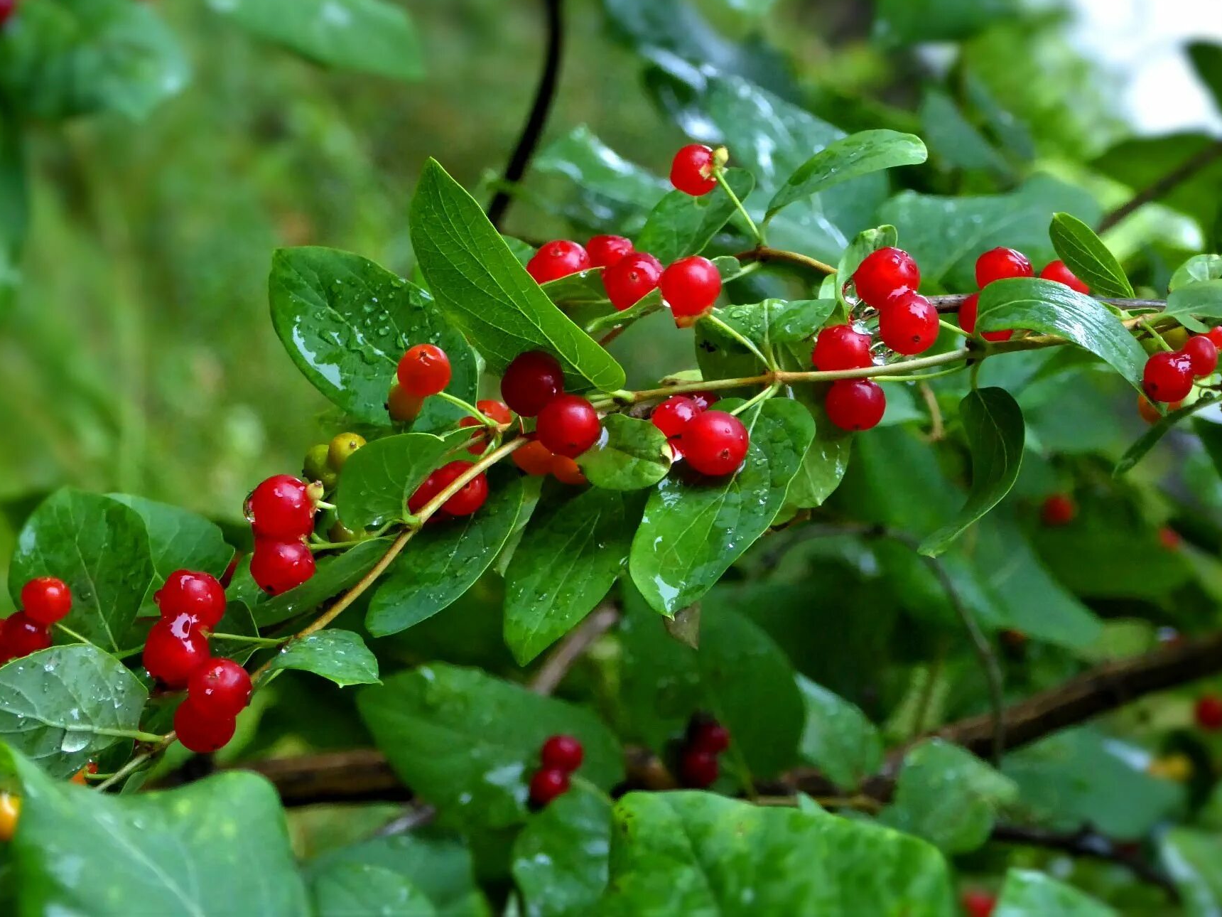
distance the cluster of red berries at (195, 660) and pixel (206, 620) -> 0.6 cm
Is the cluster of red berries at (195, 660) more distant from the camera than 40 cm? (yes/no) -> No
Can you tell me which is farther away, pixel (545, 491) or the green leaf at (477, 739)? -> The green leaf at (477, 739)
